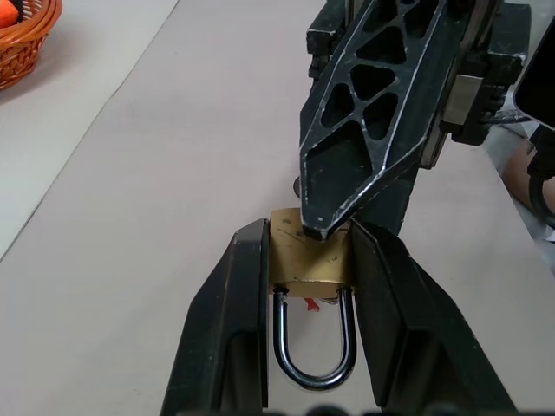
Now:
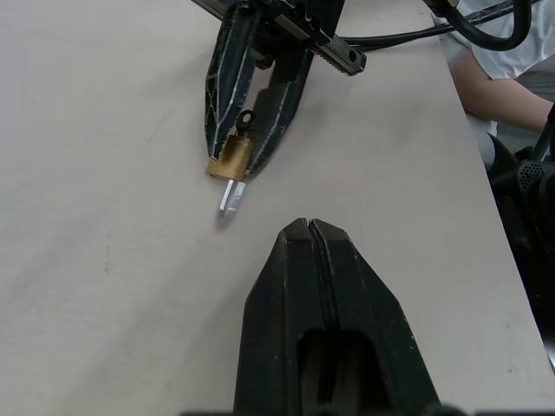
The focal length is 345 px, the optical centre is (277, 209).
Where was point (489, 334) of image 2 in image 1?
out of view
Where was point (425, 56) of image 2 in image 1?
[492, 201]
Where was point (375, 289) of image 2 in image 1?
on the gripper
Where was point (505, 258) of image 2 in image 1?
out of view
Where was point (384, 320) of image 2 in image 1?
on the gripper
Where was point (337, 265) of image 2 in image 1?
on the gripper
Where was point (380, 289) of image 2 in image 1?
on the gripper
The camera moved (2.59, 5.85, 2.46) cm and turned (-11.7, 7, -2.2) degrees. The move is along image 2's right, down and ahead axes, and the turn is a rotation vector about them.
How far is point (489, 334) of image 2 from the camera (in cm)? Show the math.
Match in image 1: out of view, so can't triangulate
Depth by eye ~ 14.3 cm
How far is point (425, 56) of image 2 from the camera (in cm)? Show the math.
Match in image 1: (492, 201)
Lens distortion: small
With the camera's turn undone = (492, 201) rotated by (11.7, -7, 2.2) degrees = (443, 139)
Shift in y = 139 - 56 = 83 px
Pixels from centre = 139 - 209 = -70 px
Depth = (focal length * move down - pixels from centre * move ahead) / shift = (345 * 5.85 - (-70) * 2.46) / 83 = (2018.25 - (-172.2)) / 83 = 2190.45 / 83 = 26.4 cm
